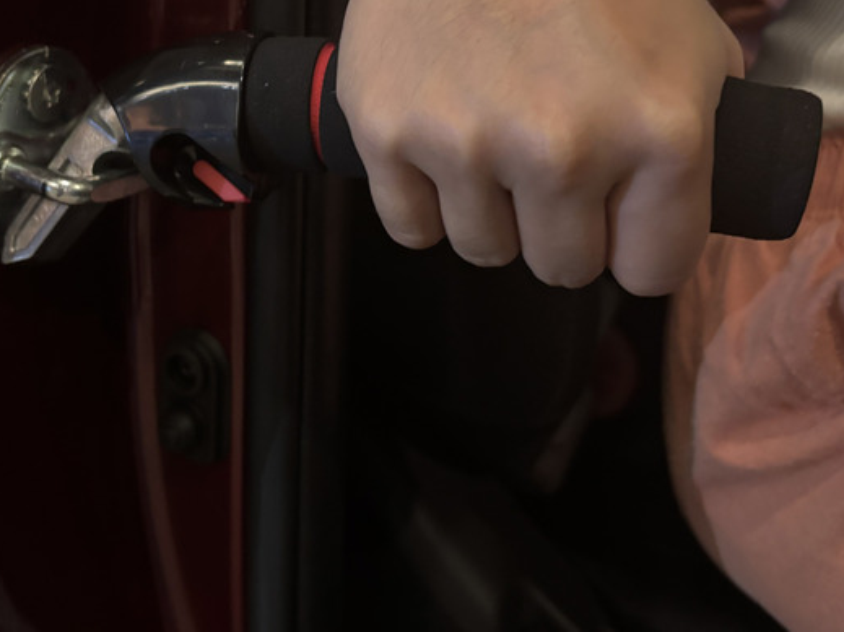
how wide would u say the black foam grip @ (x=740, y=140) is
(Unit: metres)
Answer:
0.031
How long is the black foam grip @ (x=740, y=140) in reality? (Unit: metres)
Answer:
0.120
